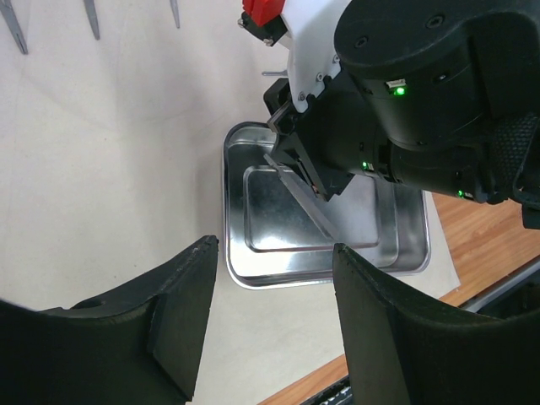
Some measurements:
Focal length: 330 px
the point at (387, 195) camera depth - 419 millimeters.
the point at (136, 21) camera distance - 333 millimeters.
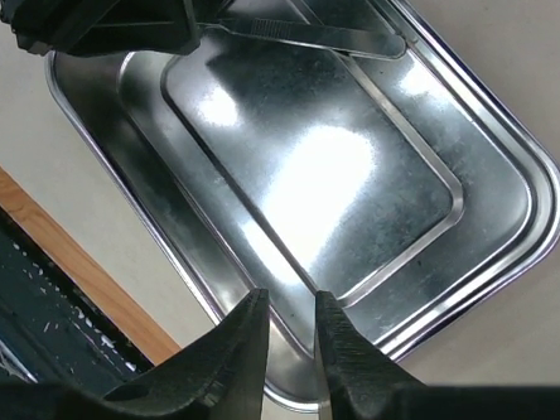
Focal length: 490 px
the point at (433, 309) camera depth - 234 millimeters.
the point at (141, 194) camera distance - 255 millimeters.
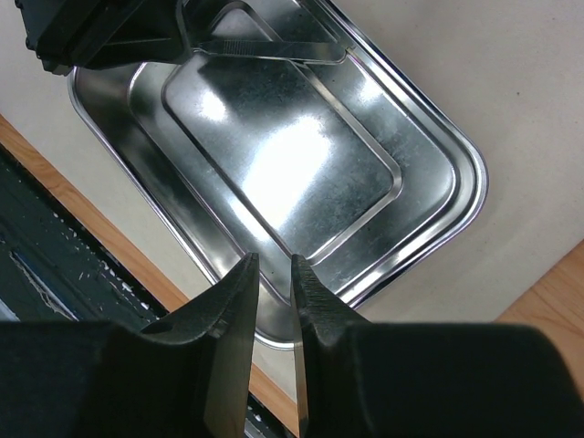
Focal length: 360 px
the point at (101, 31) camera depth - 160 millimeters.
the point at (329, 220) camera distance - 235 millimeters.
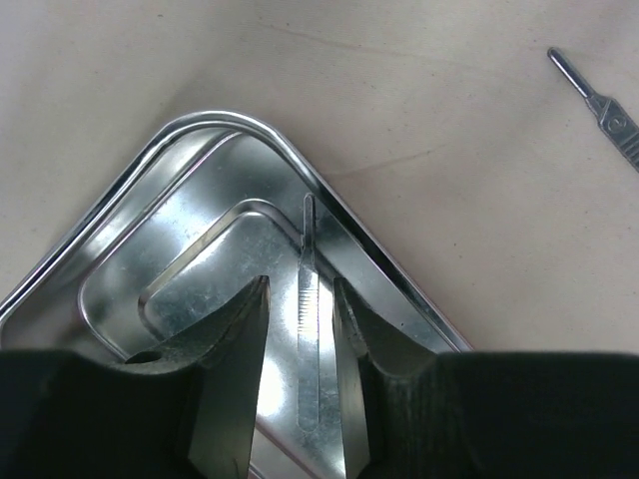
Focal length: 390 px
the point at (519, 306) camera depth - 174 millimeters.
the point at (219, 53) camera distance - 151 millimeters.
